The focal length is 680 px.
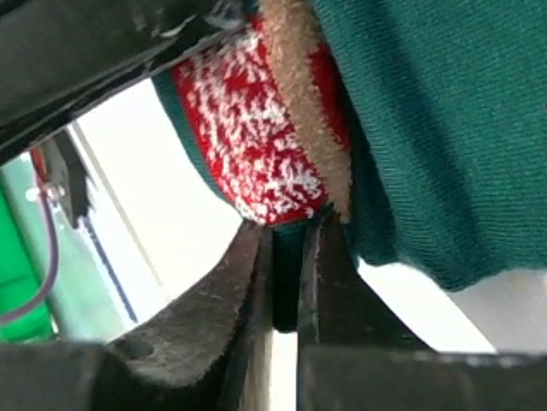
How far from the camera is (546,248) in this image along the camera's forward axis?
0.103 m

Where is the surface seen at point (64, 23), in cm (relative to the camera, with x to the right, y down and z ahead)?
(-3.7, -3.2, 11.8)

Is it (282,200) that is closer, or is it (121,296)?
(282,200)

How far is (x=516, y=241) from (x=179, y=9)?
70 millimetres

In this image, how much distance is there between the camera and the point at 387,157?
11.7 centimetres

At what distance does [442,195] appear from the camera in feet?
0.374

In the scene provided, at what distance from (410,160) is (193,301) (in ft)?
0.147

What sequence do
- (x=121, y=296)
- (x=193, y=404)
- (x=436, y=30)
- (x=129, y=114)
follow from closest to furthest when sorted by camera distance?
1. (x=193, y=404)
2. (x=436, y=30)
3. (x=129, y=114)
4. (x=121, y=296)

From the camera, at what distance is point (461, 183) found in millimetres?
113

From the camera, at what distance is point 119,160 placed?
34.3 centimetres

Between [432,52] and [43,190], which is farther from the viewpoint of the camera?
[43,190]

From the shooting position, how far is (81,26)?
0.119 m

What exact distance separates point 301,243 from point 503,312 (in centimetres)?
4.1

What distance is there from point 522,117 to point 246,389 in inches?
2.48

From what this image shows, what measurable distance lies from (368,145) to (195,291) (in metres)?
0.049

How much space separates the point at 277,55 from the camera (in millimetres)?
122

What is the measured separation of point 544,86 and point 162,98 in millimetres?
77

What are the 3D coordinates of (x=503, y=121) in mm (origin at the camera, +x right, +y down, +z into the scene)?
(35, -13, 101)

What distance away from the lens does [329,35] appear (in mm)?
117

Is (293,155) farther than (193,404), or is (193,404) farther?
(293,155)

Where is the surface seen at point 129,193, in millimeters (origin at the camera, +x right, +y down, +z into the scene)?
(-72, -7, 348)

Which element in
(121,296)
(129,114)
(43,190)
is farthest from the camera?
(43,190)

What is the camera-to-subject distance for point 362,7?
0.366ft
